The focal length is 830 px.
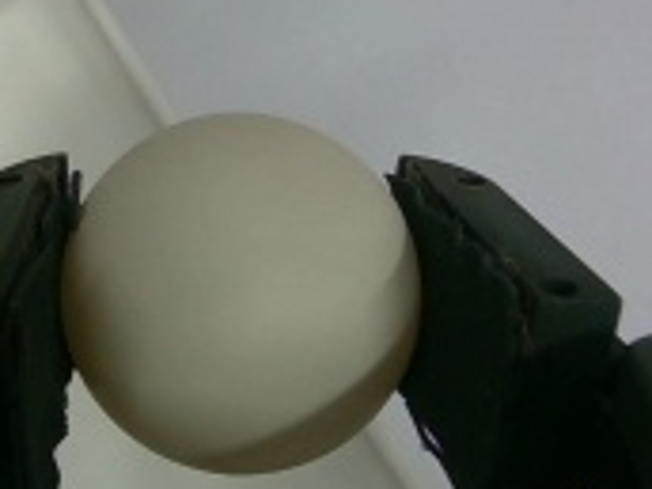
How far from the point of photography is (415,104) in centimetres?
24.6

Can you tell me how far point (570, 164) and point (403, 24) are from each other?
0.061m

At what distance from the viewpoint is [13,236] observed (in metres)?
0.082

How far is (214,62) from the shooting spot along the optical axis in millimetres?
242

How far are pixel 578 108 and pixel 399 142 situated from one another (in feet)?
0.167

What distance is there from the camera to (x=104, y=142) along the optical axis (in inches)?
9.23

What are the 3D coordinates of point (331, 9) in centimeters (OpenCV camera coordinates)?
(0.1, -7.0, 24.8)

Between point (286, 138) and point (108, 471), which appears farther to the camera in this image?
point (108, 471)

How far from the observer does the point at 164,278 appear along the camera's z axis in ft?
0.284

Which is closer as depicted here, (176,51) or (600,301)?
(600,301)

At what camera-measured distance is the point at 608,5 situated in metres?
0.256

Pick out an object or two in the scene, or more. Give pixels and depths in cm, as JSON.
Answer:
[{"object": "cream ball", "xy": [236, 293], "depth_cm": 8.6}]

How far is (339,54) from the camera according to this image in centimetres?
24.6

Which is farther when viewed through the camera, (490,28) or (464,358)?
(490,28)

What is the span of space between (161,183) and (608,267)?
181 millimetres

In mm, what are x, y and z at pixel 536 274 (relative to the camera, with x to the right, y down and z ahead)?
(19, 3, 81)

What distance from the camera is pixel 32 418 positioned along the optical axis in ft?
0.258

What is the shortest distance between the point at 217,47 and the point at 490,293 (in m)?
0.178
